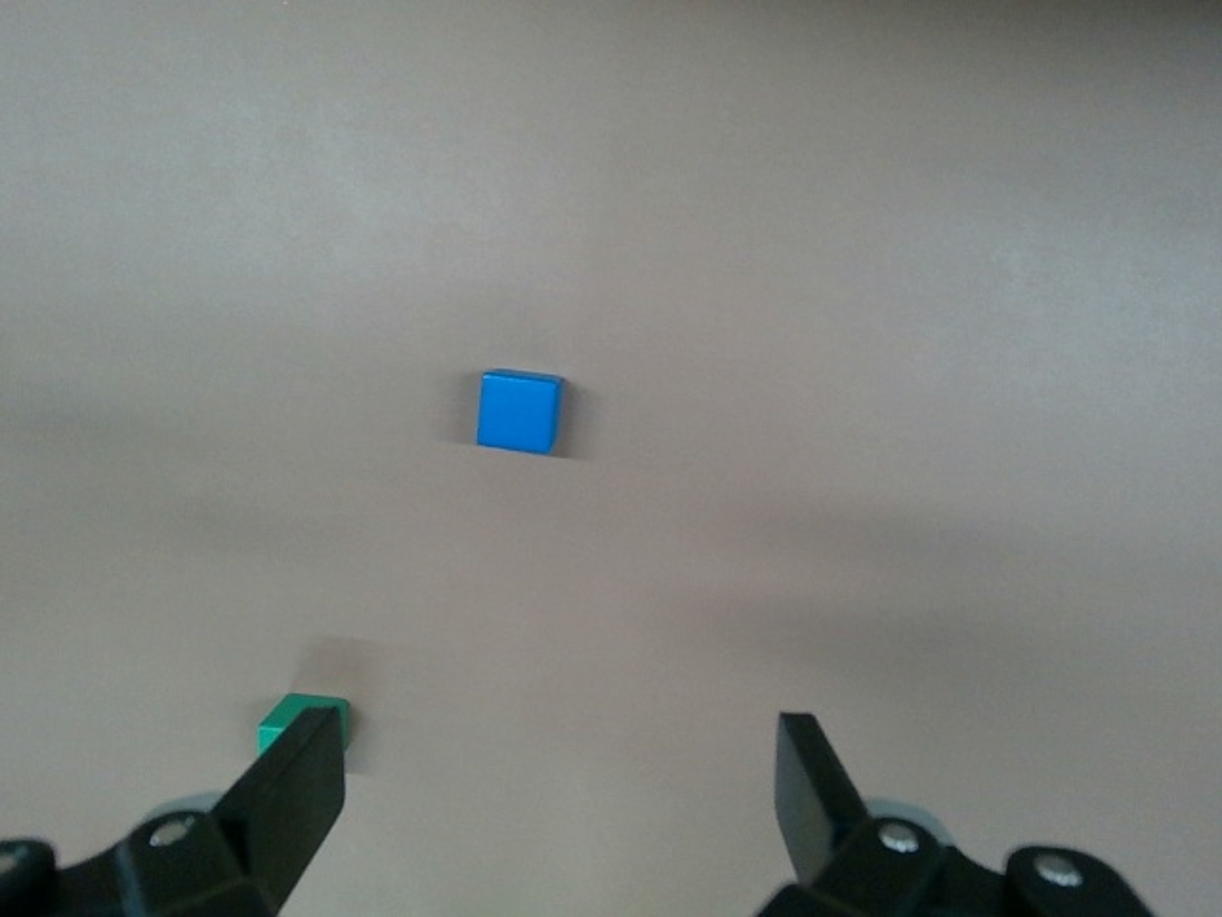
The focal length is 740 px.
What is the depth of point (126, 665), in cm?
59.3
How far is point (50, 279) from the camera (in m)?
0.535
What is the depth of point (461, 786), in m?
0.608
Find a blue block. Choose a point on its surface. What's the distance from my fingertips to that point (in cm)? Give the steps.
Where the fingertips would meet: at (567, 730), depth ~ 16.4 cm
Blue block: at (520, 402), depth ~ 50.6 cm
Forward = object depth - fingertip depth = 50.6 - 16.4 = 34.2 cm
Right of the fingertips ~ -5.4 cm
Down from the fingertips ~ -10.0 cm
Distance = sqrt(forward**2 + right**2 + down**2) = sqrt(34.2**2 + (-5.4)**2 + (-10.0)**2) = 36.0 cm
